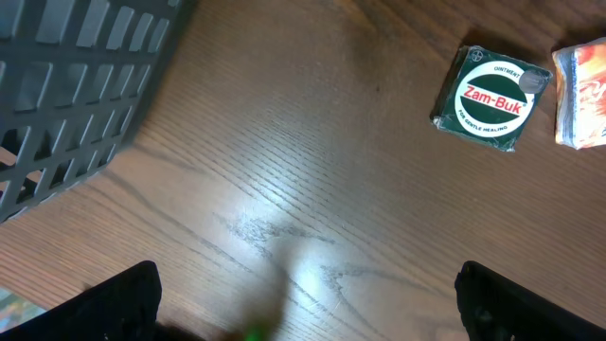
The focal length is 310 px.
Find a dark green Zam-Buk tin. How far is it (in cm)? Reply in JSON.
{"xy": [493, 91], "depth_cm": 22.7}
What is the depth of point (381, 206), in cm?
28.8
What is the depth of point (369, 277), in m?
0.309
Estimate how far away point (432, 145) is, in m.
0.267
